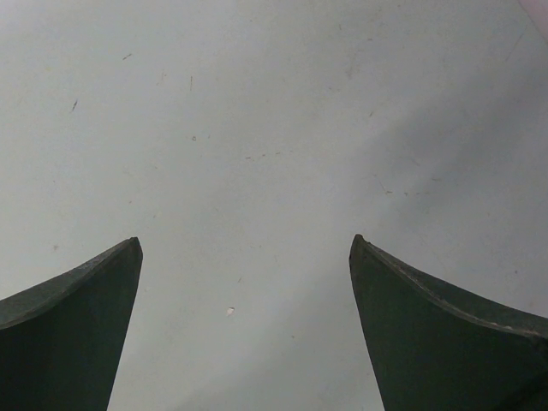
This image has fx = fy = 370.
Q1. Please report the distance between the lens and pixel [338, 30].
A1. Maybe 41.8cm.

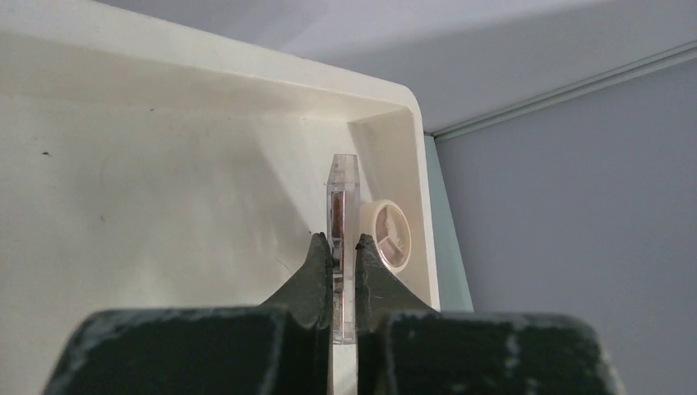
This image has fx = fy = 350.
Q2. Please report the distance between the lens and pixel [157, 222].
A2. Maybe 13.7cm.

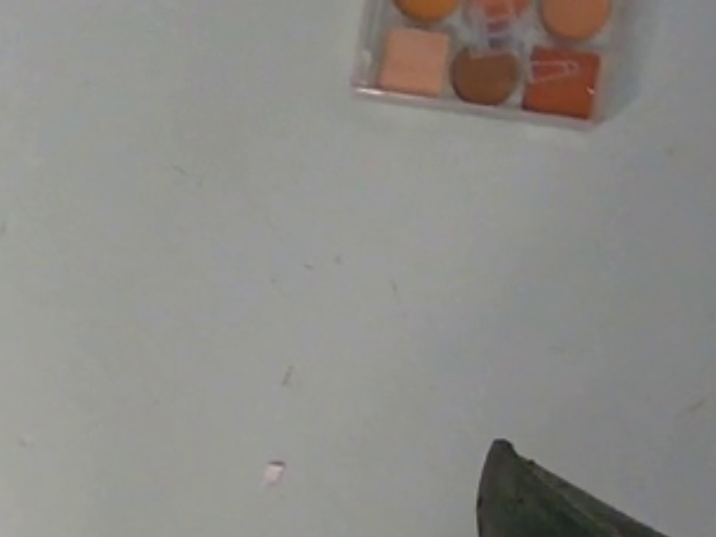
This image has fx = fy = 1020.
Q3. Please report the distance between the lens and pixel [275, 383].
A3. Maybe 30.7cm.

